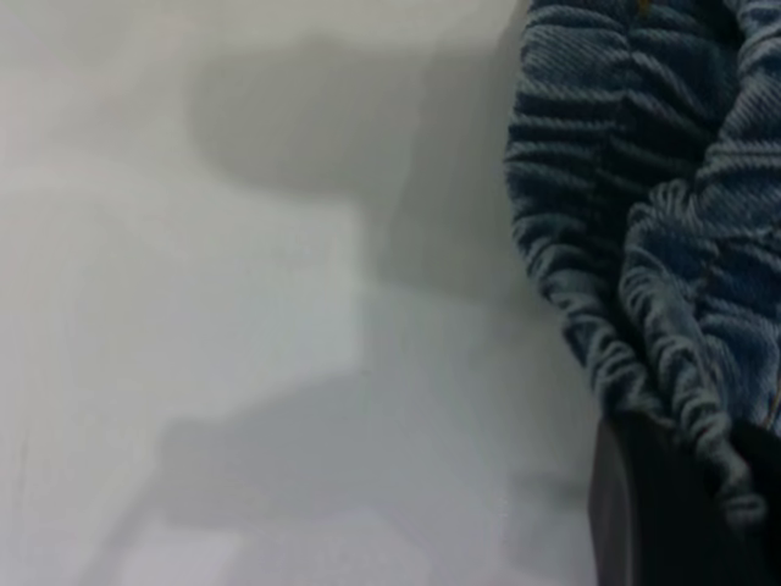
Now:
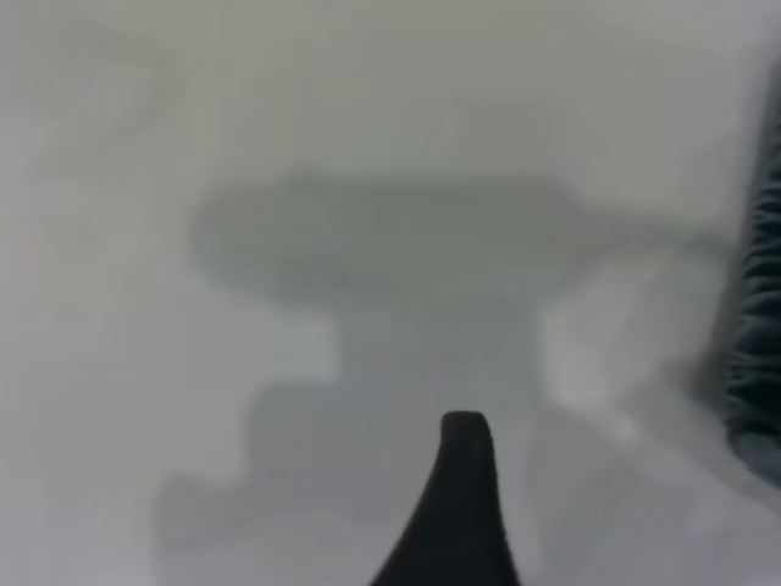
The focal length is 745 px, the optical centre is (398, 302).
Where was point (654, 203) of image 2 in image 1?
out of view
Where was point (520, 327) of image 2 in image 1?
out of view
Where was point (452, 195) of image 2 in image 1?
out of view
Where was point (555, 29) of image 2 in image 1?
out of view
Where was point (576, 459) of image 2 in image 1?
out of view
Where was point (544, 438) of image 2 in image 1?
out of view
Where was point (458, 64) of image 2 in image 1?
out of view
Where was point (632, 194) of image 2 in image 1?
out of view
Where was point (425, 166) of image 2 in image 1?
out of view
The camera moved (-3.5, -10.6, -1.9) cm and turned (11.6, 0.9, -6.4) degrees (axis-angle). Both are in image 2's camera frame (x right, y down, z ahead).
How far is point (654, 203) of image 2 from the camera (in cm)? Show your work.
Same point in image 1: out of view, so can't triangulate
Estimated depth ≈ 18.6 cm
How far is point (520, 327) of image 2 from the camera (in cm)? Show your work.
Same point in image 1: out of view, so can't triangulate
Estimated depth ≈ 18.0 cm
